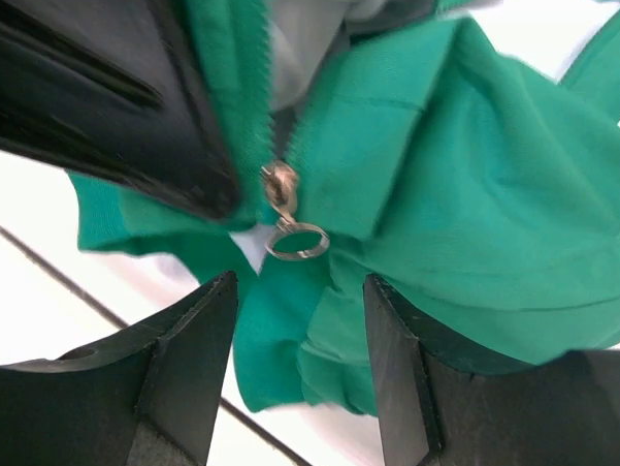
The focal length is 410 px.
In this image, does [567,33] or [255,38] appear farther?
[567,33]

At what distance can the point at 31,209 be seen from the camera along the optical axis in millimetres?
309

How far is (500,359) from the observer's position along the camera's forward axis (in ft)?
0.240

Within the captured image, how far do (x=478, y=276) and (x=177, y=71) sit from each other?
5.12 inches

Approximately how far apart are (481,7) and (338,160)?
0.724ft

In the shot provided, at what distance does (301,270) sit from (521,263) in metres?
0.095

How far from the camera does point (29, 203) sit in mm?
309

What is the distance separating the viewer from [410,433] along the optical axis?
0.253ft

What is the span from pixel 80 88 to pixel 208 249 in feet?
0.647

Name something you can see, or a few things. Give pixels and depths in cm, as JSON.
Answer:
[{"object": "metal zipper slider", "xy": [280, 185], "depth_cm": 12.1}]

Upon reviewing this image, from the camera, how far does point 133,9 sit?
0.088 m

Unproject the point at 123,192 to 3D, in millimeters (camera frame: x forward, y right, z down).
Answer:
(113, -52, -11)

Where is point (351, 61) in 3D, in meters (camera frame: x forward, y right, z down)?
(0.130, 0.013, -0.055)

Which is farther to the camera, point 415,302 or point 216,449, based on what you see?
point 216,449

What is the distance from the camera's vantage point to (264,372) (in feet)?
0.774

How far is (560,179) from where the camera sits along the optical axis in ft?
0.507

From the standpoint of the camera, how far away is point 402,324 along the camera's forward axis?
9.4 centimetres

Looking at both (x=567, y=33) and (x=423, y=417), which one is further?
(x=567, y=33)
